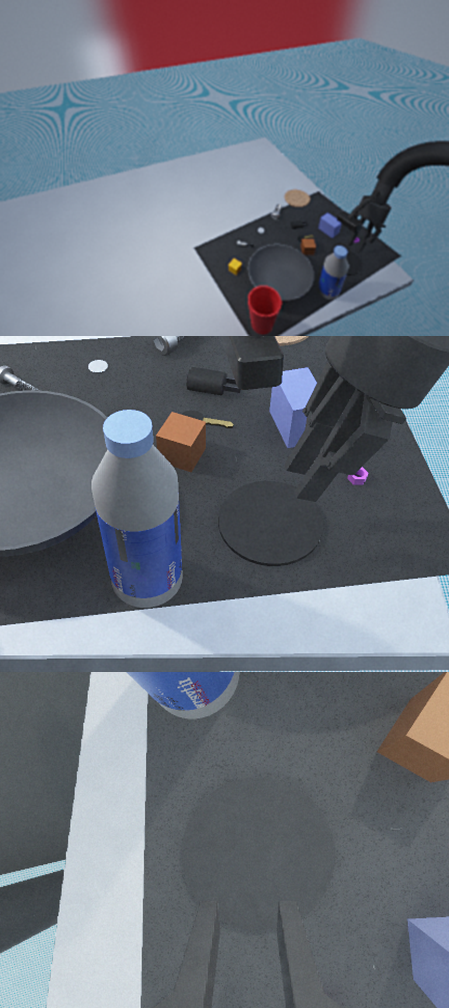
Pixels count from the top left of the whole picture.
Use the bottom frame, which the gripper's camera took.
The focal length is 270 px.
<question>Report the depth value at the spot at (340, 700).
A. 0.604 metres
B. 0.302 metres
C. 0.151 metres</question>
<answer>C.</answer>
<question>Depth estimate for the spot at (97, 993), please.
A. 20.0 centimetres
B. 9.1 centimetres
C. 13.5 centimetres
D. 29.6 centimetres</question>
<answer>A.</answer>
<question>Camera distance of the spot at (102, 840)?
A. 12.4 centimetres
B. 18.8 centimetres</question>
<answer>B.</answer>
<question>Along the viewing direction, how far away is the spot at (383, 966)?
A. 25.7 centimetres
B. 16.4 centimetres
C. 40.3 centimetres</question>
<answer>B.</answer>
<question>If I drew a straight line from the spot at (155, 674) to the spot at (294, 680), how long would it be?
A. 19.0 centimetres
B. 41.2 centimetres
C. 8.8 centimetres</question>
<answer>C.</answer>
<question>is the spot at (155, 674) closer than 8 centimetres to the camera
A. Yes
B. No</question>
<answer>B.</answer>
